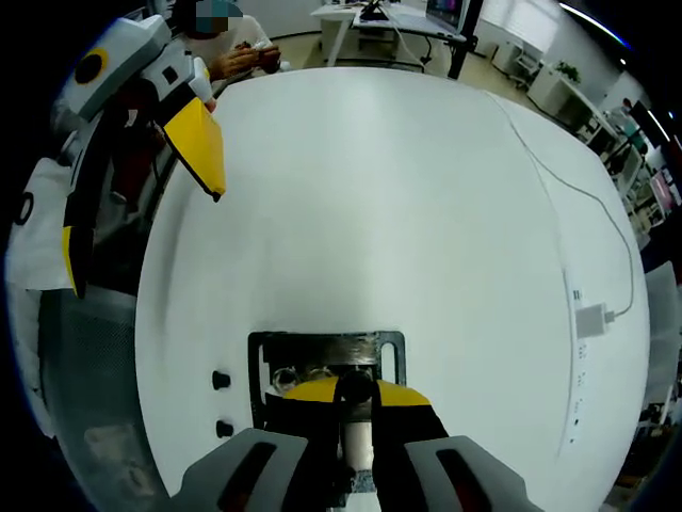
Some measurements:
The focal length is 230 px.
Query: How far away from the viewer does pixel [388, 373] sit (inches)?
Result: around 7.0 inches
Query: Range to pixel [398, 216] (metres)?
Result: around 0.222 metres
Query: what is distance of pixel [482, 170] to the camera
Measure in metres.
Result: around 0.249 metres
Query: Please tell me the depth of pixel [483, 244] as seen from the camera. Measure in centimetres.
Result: around 21.8 centimetres
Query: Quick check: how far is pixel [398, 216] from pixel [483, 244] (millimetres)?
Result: around 101 millimetres
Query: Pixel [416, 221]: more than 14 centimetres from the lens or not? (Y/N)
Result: Y
